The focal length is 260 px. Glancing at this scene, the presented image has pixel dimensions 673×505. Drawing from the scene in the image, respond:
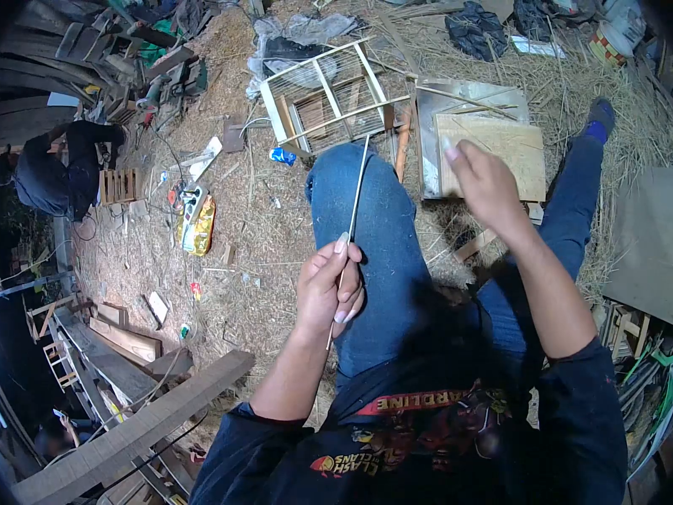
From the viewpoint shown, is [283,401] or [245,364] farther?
[245,364]

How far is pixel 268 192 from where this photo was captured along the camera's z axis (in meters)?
0.91

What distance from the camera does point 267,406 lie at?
337 mm

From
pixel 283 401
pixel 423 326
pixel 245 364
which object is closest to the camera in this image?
pixel 283 401

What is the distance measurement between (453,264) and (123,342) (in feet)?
6.56

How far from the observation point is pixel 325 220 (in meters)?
0.33

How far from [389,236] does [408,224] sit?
40 mm

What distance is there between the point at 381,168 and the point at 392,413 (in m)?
0.32

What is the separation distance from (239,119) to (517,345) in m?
1.11

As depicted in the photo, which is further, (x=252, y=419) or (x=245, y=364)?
(x=245, y=364)

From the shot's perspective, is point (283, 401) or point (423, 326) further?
point (423, 326)

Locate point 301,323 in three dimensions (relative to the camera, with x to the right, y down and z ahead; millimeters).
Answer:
(-42, 85, 300)

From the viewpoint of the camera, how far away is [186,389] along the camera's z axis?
69.5cm

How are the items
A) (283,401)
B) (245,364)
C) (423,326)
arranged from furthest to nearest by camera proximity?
(245,364) → (423,326) → (283,401)

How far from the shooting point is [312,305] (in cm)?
28.6

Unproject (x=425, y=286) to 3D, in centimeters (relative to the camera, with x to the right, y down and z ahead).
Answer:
(14.7, 5.5, 40.6)

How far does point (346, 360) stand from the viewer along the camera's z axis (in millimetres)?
445

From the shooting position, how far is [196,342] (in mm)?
1126

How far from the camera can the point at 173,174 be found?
1.07m

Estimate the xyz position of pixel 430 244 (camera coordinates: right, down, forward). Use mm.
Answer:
(286, -24, 753)

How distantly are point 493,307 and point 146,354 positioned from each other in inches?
70.02

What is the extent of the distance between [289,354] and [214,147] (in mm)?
970

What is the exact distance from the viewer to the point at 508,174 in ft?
0.86
